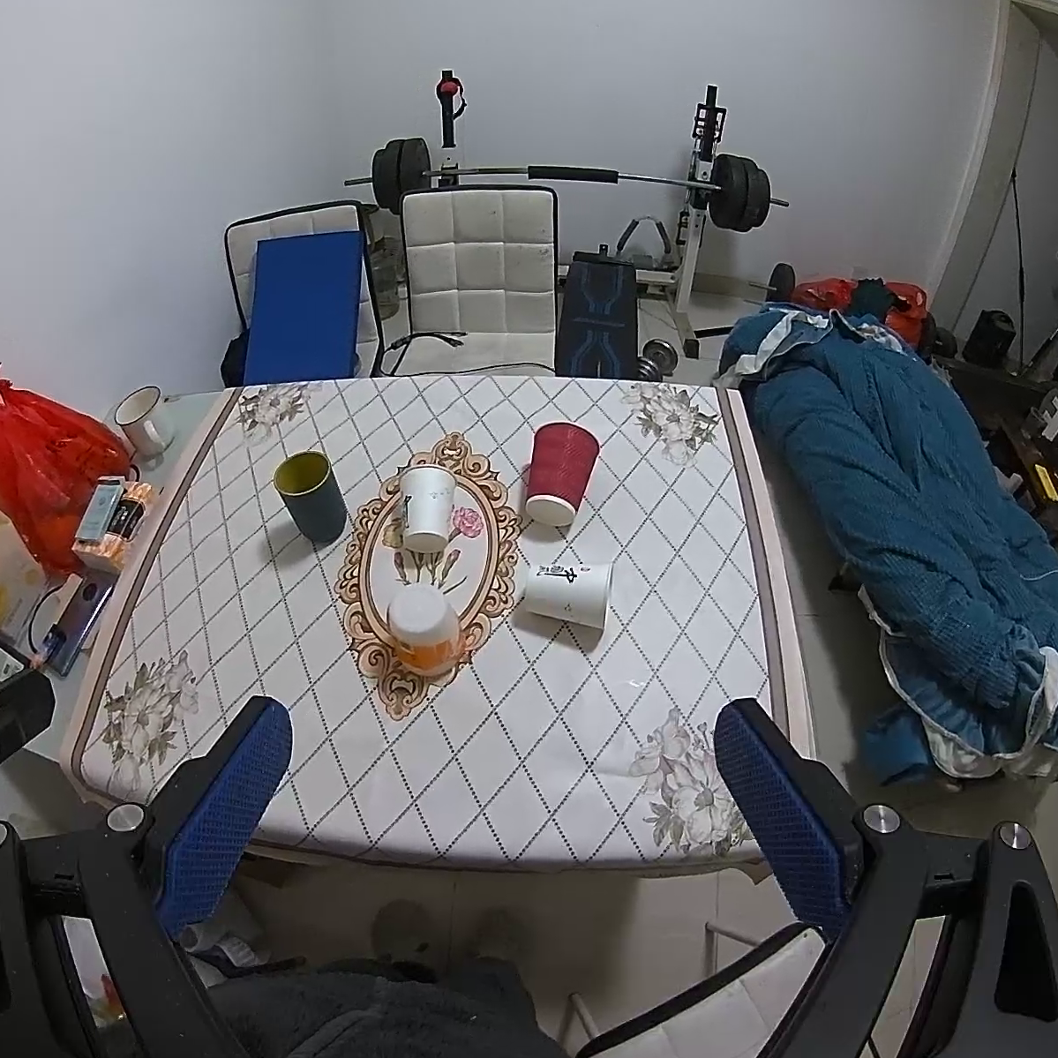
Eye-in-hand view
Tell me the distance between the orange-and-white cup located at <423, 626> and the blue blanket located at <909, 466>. 145.1 cm.
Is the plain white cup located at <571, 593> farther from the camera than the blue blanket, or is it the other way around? The blue blanket.
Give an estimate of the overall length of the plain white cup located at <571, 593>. 9.0 cm.
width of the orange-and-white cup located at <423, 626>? 6.6 cm.
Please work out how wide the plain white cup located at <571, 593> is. 5.9 cm.
